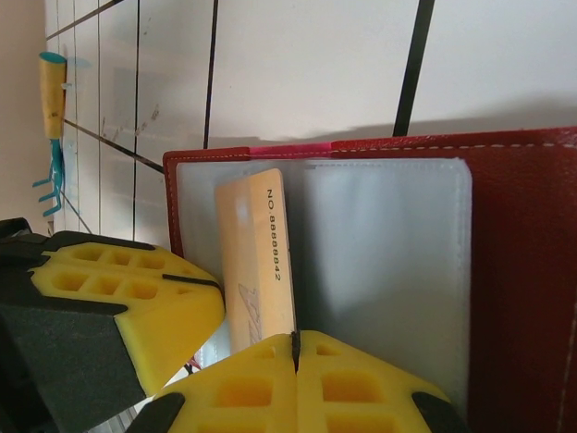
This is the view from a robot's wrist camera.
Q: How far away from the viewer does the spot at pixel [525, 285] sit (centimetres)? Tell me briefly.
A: Roughly 6.5 centimetres.
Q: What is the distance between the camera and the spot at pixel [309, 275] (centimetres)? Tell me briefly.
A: It's 10.1 centimetres away.
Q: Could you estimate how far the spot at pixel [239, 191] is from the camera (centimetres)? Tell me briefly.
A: It's roughly 11.3 centimetres from the lens.
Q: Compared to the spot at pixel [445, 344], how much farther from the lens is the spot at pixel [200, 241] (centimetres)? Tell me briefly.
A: Roughly 8.4 centimetres farther from the camera.
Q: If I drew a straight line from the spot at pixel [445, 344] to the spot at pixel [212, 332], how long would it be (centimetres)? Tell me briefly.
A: It comes to 9.2 centimetres.
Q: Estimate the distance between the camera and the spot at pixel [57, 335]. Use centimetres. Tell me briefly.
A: Its depth is about 10.9 centimetres.
